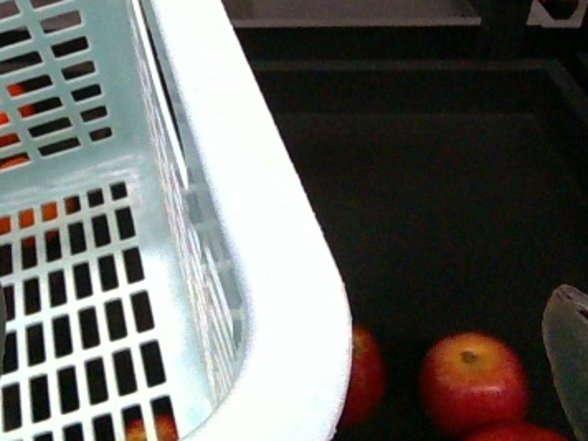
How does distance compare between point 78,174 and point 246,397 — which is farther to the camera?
point 78,174

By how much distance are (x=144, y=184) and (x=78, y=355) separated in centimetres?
9.7

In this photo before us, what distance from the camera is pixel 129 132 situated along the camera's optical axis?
34.9cm

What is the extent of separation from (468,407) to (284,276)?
1.289ft

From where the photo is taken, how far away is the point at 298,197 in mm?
133

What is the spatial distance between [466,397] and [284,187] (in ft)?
1.266

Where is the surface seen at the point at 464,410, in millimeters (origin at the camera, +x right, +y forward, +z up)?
(115, 477, -129)

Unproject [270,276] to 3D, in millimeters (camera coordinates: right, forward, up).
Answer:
(-5, 122, -10)

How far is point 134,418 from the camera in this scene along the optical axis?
0.298 metres

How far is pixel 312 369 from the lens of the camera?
112 millimetres

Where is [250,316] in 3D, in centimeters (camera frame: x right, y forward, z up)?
(-0.8, 11.7, -1.7)

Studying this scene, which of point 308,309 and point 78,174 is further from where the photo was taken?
point 78,174

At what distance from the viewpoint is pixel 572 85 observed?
0.831m

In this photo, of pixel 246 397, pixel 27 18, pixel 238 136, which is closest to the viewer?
pixel 246 397

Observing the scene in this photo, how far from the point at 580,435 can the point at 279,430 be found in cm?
4.3

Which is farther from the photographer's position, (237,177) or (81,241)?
(81,241)

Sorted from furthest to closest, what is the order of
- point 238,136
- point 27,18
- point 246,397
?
point 27,18 → point 238,136 → point 246,397

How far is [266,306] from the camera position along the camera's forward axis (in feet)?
0.387

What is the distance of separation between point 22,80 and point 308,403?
10.03 inches

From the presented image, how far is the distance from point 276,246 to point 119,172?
9.86 inches

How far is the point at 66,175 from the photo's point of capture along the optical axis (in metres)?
0.354

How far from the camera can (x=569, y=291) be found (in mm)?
104

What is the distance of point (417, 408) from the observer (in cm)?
50.3
